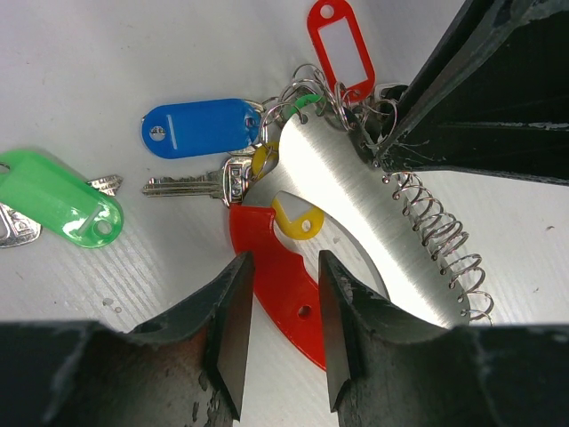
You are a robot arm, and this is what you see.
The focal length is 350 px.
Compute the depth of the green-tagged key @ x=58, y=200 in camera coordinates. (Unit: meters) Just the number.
0.126
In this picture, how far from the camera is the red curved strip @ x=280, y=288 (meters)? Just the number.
0.155
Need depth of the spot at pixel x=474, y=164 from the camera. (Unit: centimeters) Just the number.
12.9
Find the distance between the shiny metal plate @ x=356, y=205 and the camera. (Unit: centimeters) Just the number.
16.3
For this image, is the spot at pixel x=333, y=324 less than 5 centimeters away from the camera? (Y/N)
N
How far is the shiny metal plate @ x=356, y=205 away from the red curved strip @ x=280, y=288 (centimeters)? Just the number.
5.2
